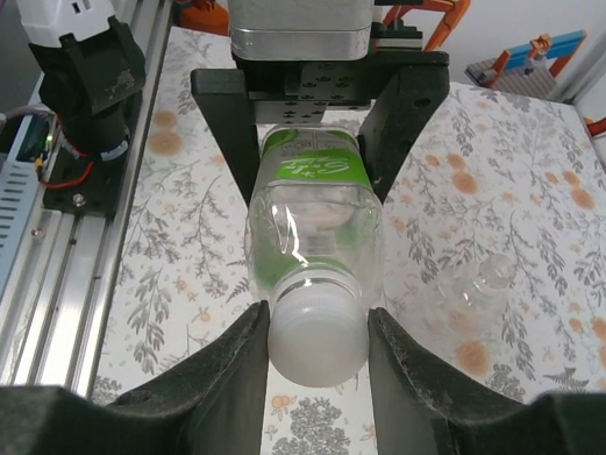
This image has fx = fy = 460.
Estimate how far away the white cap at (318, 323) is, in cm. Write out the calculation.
True size ≈ 3.6 cm
Endpoints: (318, 278), (318, 386)
Size in pixels = 386 - 278 = 108 px
Depth = focal length * true size / size in pixels = 460 * 3.6 / 108 = 15.3 cm
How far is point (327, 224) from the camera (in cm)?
18.0
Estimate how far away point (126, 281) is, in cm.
45.2
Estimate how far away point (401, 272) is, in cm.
54.1
